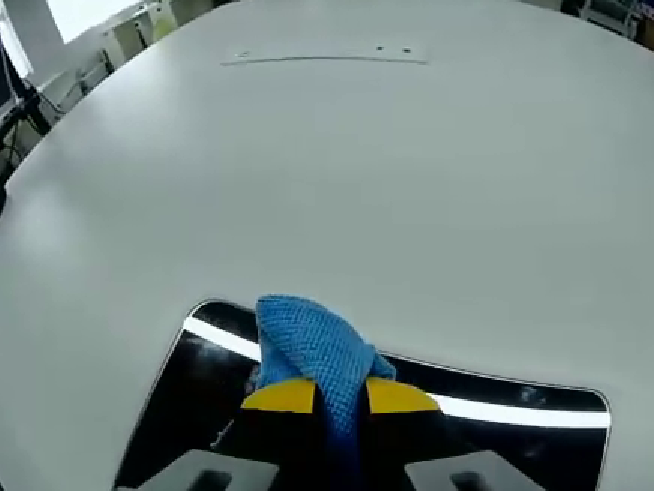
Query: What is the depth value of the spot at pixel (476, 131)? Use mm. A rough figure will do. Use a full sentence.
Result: The camera sees the spot at pixel (476, 131) at a depth of 229 mm.
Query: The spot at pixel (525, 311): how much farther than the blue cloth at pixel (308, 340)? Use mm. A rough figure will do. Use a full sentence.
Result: The spot at pixel (525, 311) is more remote from the camera than the blue cloth at pixel (308, 340) by 34 mm.
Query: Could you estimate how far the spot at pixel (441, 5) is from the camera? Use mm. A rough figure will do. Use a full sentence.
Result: In this image, the depth of the spot at pixel (441, 5) is roughly 502 mm.
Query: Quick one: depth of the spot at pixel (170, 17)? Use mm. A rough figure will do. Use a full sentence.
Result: By my estimate, the spot at pixel (170, 17) is 2499 mm from the camera.
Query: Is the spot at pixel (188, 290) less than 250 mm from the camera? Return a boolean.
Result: True
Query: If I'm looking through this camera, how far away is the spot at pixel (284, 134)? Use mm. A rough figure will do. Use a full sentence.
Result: The distance from the camera to the spot at pixel (284, 134) is 259 mm.
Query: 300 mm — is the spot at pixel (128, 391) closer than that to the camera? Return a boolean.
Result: True
